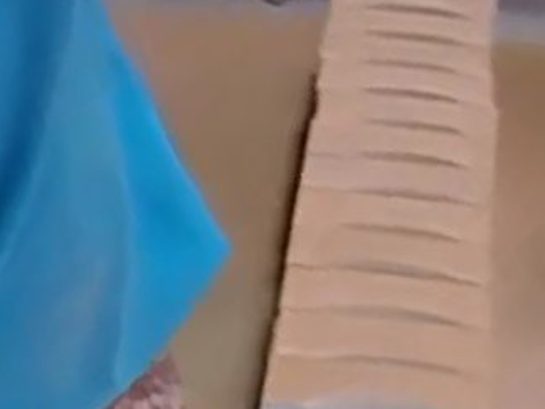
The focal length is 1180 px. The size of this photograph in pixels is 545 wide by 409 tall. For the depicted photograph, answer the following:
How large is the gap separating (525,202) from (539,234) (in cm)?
9.4

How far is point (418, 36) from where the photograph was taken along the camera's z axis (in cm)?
137.8

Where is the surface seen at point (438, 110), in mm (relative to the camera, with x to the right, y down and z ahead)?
(183, -104, 1291)

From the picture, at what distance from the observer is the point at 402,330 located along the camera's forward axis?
1.057m

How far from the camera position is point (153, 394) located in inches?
12.88

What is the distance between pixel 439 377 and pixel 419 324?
0.059m

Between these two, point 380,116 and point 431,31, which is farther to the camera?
point 431,31

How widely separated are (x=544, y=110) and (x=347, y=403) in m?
1.036

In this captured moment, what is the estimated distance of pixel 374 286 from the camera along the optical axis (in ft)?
3.596

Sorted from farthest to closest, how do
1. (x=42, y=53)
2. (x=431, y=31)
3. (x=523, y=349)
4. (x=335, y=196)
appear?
(x=523, y=349)
(x=431, y=31)
(x=335, y=196)
(x=42, y=53)

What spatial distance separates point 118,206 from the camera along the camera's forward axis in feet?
1.000

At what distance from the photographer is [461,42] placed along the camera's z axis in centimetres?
137.1

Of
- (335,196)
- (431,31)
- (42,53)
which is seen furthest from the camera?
(431,31)

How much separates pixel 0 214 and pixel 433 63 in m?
1.130

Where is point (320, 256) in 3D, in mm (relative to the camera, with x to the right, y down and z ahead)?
(46, 50, 1131)

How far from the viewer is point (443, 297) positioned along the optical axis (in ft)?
3.506

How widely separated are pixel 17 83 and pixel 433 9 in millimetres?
1216

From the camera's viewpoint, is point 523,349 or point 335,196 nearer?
point 335,196

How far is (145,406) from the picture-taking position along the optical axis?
32.7 cm

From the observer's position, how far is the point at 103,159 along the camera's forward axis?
0.978 ft

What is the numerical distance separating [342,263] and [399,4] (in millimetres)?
429

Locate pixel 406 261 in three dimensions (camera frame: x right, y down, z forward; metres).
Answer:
(0.127, 0.054, 1.110)
